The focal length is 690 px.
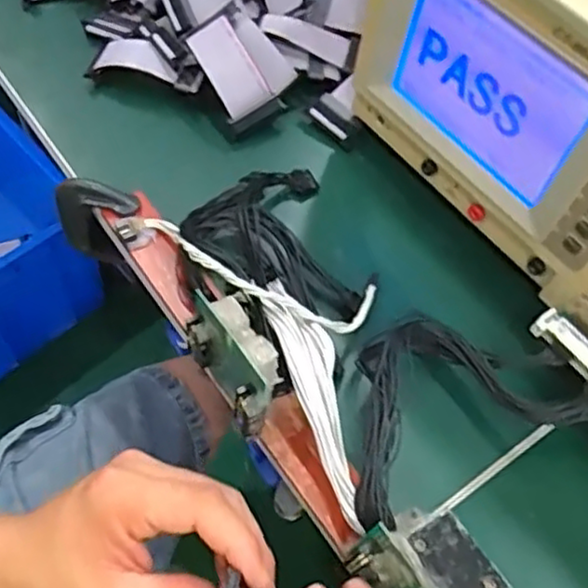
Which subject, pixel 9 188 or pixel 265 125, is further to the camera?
pixel 9 188

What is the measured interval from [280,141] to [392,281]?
13.0cm

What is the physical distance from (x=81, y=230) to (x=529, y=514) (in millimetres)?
336

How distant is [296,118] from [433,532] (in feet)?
1.03

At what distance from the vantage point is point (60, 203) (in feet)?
1.51

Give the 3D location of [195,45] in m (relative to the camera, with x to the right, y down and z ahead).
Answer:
(-0.072, -0.183, 0.498)

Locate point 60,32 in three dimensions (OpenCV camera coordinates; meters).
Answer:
(-0.192, -0.216, 0.548)

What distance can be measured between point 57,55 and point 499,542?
1.532ft

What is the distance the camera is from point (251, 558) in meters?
0.30

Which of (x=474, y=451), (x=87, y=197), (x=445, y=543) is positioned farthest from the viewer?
(x=87, y=197)

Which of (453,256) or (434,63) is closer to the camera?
(434,63)

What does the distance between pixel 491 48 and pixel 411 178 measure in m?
0.13

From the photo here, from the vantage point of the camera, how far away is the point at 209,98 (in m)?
0.51

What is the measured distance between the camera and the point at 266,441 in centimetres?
38.9

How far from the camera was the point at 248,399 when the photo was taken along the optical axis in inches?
13.53

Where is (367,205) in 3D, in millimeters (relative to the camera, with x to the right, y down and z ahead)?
(51, -62, 486)

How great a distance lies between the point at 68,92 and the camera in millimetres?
523

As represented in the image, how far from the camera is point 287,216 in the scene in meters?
0.48

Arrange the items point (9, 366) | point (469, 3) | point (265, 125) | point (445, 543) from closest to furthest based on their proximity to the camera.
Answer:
1. point (445, 543)
2. point (469, 3)
3. point (265, 125)
4. point (9, 366)

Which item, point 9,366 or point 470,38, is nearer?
point 470,38

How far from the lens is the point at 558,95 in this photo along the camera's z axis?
1.179 feet

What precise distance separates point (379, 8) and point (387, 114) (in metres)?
0.07

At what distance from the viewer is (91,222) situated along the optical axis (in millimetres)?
472
